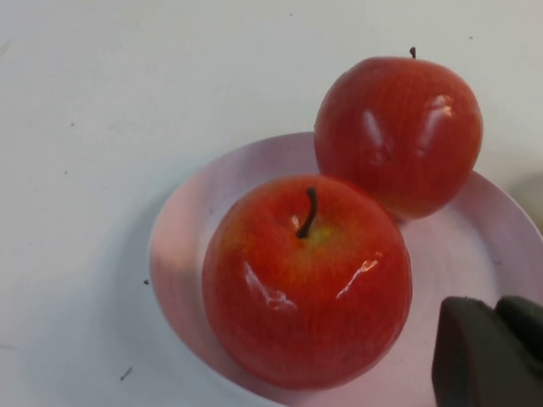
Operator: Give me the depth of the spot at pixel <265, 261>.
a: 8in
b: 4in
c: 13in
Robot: a
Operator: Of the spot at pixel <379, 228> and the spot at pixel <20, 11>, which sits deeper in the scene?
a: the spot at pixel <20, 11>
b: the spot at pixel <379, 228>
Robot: a
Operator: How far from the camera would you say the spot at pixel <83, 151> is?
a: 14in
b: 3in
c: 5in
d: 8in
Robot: a
